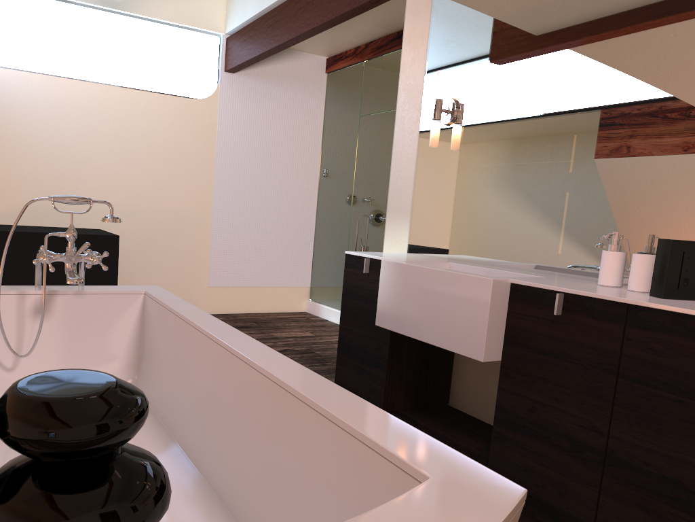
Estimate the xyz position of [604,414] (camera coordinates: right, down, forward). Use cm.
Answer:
(70, 35, 163)

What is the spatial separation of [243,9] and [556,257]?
3.91 m

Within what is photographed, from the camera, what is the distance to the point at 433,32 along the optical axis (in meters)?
2.85

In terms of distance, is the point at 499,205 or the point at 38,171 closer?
the point at 499,205

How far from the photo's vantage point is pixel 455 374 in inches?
106

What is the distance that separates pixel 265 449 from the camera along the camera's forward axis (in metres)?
1.35

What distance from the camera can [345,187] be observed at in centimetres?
556

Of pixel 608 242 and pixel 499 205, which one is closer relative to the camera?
pixel 608 242

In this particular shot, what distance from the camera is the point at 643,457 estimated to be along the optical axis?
60.5 inches

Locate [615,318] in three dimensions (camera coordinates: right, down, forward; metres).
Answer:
(0.71, 0.09, 1.59)

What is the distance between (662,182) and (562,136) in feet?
1.46

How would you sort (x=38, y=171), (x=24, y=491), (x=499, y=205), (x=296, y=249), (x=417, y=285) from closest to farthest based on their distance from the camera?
(x=24, y=491), (x=417, y=285), (x=499, y=205), (x=38, y=171), (x=296, y=249)

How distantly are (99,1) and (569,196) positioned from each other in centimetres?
433

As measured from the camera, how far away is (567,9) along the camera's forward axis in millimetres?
2203

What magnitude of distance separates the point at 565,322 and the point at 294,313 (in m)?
4.44

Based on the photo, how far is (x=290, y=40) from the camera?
428 cm

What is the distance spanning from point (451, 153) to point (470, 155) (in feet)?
0.43

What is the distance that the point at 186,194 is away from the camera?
5358 millimetres

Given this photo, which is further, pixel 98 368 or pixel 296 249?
pixel 296 249

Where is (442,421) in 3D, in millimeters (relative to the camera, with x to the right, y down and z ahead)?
(389, 560, 2470)

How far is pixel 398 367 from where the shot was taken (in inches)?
99.7

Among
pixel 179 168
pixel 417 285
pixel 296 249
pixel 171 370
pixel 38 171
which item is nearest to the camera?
pixel 171 370

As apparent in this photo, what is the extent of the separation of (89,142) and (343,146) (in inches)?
86.1
